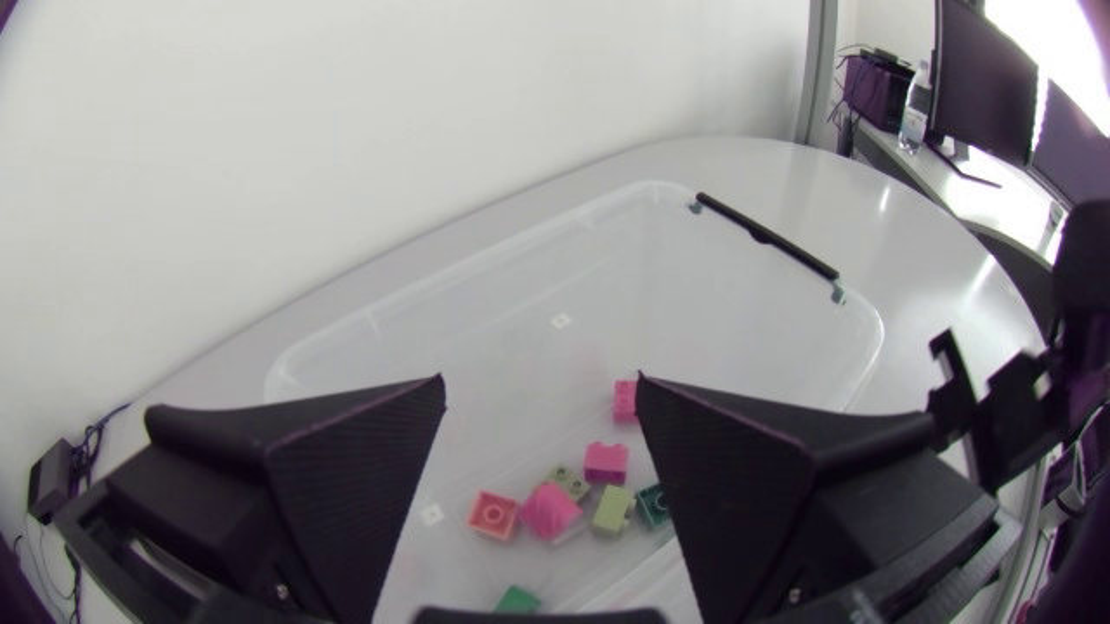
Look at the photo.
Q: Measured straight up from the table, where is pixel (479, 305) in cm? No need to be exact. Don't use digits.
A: fifteen centimetres
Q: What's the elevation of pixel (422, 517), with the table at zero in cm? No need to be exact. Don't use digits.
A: zero centimetres
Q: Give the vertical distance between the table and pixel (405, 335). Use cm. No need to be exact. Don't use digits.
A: sixteen centimetres
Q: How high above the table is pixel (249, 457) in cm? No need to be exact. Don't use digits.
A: twenty-seven centimetres
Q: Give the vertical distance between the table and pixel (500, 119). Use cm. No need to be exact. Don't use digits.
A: thirteen centimetres
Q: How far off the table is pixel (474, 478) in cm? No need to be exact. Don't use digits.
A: zero centimetres
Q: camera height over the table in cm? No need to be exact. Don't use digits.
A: thirty-one centimetres
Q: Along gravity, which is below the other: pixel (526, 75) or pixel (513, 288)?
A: pixel (513, 288)
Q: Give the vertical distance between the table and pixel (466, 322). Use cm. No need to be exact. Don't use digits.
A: fourteen centimetres
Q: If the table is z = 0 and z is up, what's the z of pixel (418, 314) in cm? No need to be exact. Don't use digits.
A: sixteen centimetres
